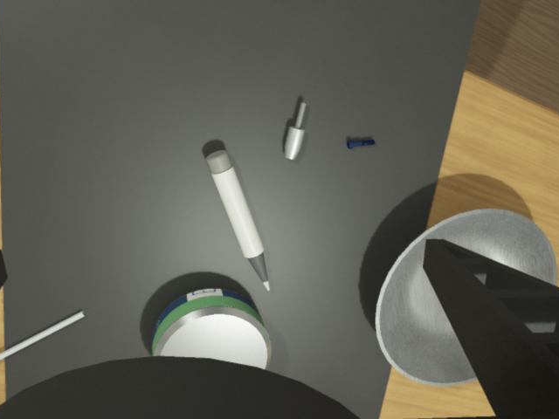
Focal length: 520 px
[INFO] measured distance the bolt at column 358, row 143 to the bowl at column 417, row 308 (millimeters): 154
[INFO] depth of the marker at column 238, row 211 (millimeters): 355
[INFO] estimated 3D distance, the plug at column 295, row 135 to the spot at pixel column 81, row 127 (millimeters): 139
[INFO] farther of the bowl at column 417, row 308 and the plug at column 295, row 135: bowl
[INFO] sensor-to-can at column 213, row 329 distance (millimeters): 359
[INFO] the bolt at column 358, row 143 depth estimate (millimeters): 372
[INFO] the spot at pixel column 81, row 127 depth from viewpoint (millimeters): 327
